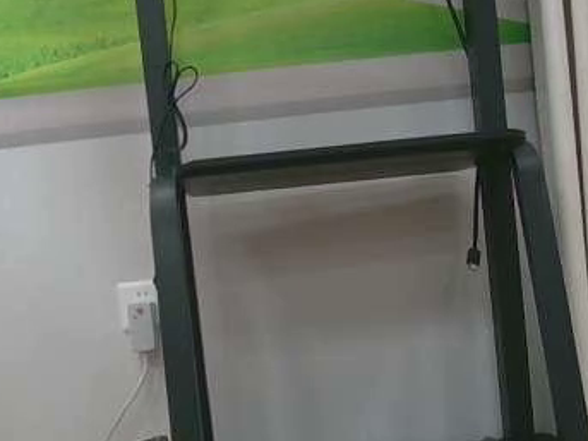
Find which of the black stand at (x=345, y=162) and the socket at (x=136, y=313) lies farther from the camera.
The socket.
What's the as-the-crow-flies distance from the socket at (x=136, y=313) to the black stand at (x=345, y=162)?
Approx. 47.7 cm.
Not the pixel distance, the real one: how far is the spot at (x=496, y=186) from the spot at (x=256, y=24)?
Approx. 49.3 cm.
